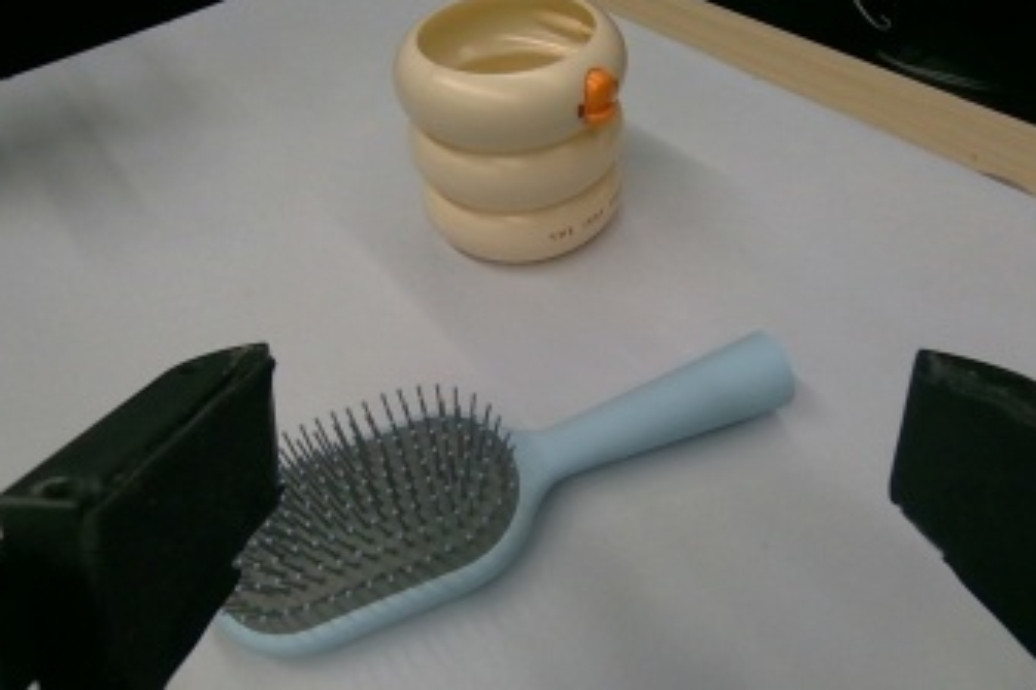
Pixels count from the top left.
**Question:** Give the handle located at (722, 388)'s coordinates in the camera frame, in cm, with axes x right, y down, z forward.
**Answer:** (7.7, 2.6, 25.1)

**Question:** pos of the hairbrush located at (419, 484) relative to cam, x right, y down, z forward, in cm
**Answer:** (-3.4, 5.8, 23.6)

